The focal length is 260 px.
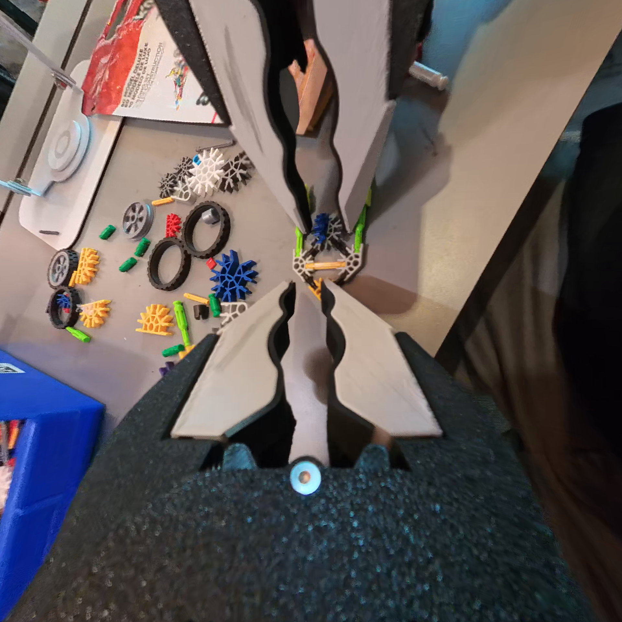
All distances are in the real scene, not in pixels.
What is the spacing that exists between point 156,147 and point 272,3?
21.2cm

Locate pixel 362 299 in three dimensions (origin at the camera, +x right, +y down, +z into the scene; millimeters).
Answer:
(29, -7, 147)

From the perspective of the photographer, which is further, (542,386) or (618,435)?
(542,386)

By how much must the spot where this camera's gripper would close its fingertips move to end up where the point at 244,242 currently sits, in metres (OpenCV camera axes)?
(-0.048, -0.034, 0.037)

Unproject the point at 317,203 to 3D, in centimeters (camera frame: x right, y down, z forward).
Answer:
(0.4, -6.9, 16.7)

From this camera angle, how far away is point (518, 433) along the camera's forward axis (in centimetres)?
20.2

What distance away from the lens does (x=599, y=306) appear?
156 mm

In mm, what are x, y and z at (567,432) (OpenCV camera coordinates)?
(177, 84, 180)

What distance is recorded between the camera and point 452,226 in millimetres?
133

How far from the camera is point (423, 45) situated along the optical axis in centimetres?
15.2

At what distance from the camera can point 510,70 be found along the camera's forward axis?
0.131 metres

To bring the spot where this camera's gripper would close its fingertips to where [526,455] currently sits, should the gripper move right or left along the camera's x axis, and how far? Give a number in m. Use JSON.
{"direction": "right", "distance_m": 0.161}

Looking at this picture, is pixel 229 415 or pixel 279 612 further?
pixel 229 415

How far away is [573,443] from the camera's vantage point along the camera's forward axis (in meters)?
0.178

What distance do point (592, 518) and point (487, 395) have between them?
0.089 m

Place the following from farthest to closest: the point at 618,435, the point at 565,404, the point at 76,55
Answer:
the point at 76,55 > the point at 565,404 > the point at 618,435

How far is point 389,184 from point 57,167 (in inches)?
15.02

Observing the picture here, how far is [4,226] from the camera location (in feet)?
1.228

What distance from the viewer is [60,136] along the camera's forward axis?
12.26 inches

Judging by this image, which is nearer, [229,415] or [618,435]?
[229,415]

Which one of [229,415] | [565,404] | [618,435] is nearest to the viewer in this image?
[229,415]

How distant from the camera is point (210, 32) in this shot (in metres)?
0.094

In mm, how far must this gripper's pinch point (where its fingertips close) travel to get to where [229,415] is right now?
97

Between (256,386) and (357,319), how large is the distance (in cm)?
4.8

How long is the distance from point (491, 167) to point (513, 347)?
0.138 m

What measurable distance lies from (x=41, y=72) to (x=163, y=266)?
18.48 inches

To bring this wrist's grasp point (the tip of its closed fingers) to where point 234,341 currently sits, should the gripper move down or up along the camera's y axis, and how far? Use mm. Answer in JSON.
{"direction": "down", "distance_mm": 26}
